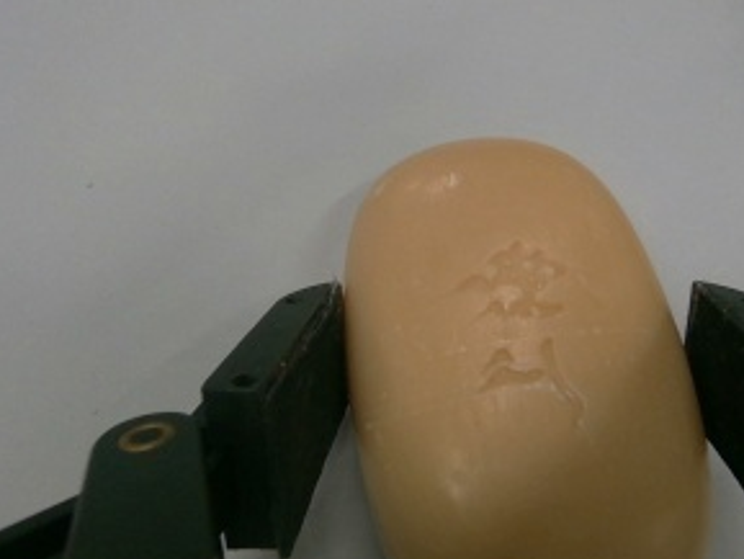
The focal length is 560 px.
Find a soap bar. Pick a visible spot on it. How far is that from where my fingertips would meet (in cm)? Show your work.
Where the fingertips would meet: pixel (503, 326), depth ≈ 11.4 cm
Soap bar: pixel (526, 408), depth ≈ 7.5 cm
Ahead = object depth - fingertip depth = 7.5 - 11.4 = -3.9 cm
Right of the fingertips ≈ 0.0 cm
Down from the fingertips ≈ 0.9 cm
Straight-line distance = sqrt(ahead^2 + right^2 + down^2) = sqrt((-3.9)^2 + 0.0^2 + 0.9^2) = 4.0 cm
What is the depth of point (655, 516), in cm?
7.4
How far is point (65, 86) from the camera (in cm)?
13.6
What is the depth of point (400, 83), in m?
0.14
